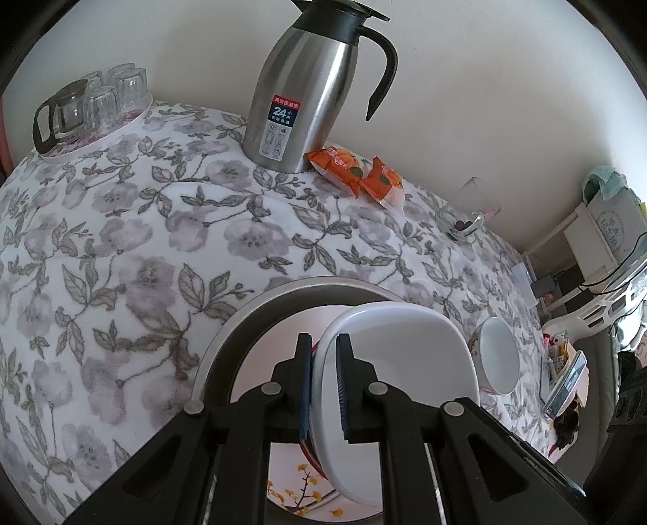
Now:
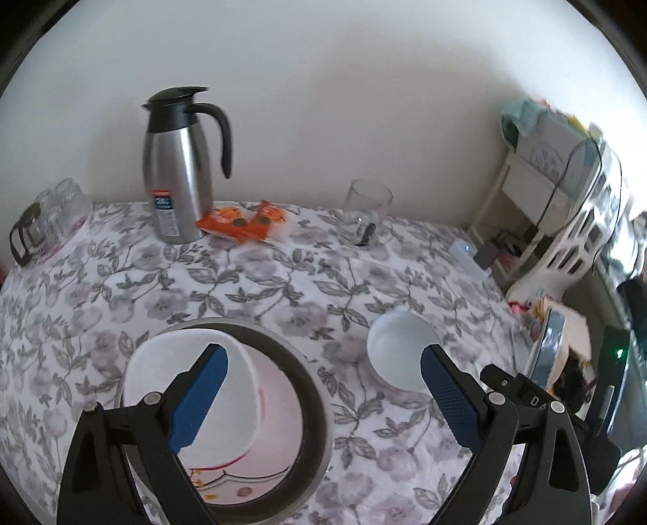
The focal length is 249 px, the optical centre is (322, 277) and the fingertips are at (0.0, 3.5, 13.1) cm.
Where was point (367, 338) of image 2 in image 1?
[480, 338]
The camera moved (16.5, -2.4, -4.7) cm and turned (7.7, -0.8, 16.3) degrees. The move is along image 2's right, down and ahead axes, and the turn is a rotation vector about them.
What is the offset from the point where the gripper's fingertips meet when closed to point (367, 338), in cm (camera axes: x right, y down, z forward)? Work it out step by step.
Match in image 1: (480, 338)
Lens distortion: too large to triangulate
Depth by eye: about 29.4 cm
Right of the camera: about 5.5 cm
Down from the camera: about 7.4 cm
From the fingertips = (right, down, depth) - fingertips = (5.5, 7.4, 29.4) - (0.0, 3.5, 13.1) = (5.5, 3.9, 16.3) cm
If I closed now, would that point be between the fingertips? no
